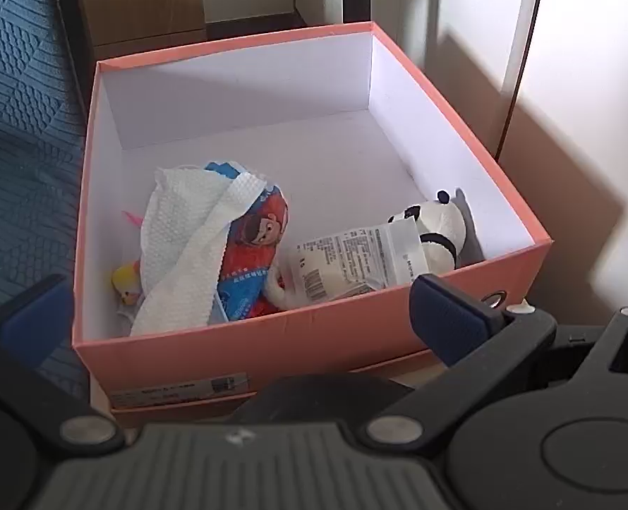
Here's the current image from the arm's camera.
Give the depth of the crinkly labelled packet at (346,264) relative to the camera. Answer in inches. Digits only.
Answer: 15.7
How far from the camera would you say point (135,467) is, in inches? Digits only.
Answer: 2.1
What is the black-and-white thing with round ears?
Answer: It is a small toy panda.
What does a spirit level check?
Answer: Whether a surface is level or plumb
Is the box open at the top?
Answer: Yes, the box is open at the top.
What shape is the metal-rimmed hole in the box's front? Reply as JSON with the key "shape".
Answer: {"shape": "round"}
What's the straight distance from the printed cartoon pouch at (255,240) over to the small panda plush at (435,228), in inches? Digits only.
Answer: 5.7
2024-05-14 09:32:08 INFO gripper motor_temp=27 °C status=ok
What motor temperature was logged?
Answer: The logged motor temperature was 27 °C.
